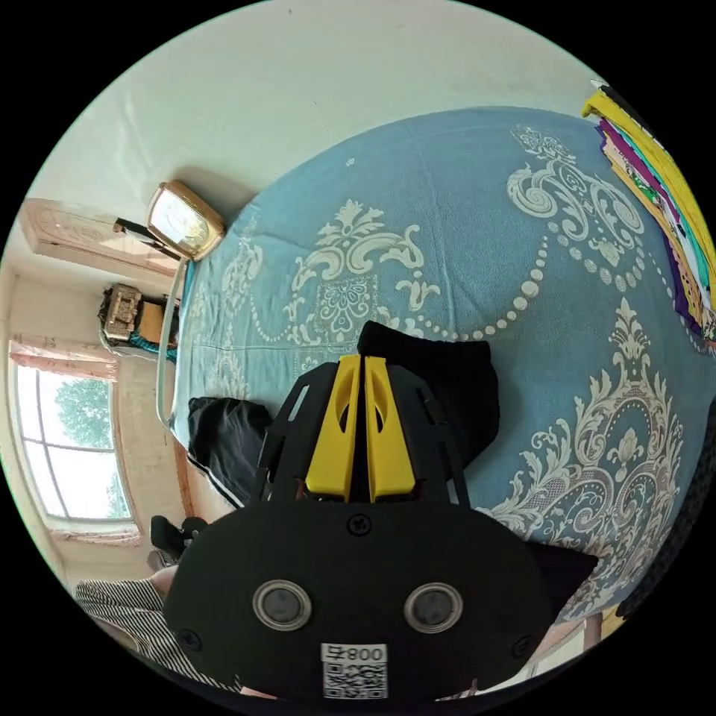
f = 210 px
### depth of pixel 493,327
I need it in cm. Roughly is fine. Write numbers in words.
Twenty-two centimetres.

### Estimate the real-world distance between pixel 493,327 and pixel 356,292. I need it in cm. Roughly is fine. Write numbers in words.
Twenty-one centimetres.

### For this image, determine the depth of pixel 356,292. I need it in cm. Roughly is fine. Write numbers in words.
Thirty-three centimetres.

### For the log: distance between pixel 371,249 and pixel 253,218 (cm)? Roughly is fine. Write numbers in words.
Fifty-six centimetres.

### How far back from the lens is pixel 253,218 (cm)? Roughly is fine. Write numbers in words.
Fifty-seven centimetres.

